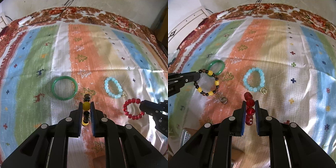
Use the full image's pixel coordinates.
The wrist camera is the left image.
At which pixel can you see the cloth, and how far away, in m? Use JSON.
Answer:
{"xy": [33, 72], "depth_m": 0.223}

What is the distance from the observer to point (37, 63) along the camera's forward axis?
0.242 m

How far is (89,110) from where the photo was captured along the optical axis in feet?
0.389

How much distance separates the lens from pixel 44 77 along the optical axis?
0.724ft

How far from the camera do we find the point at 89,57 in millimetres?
289

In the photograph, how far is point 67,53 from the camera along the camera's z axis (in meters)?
0.283

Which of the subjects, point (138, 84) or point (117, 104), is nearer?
point (117, 104)

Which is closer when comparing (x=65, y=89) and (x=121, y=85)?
(x=65, y=89)

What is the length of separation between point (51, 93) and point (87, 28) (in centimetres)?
44.1

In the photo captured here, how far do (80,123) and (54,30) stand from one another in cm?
48.3

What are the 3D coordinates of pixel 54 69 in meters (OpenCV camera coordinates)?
(-0.093, -0.047, 0.241)

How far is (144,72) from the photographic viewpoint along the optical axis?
0.302 meters

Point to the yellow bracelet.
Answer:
[86, 106]

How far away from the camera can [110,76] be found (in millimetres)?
260

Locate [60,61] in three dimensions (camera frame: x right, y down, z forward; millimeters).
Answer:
(-82, -77, 259)

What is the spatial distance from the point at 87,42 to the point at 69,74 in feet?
0.664

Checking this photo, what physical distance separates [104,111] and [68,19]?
660 mm

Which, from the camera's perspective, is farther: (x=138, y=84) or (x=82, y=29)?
(x=82, y=29)

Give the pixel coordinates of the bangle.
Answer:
(65, 89)

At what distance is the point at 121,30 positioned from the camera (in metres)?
0.533
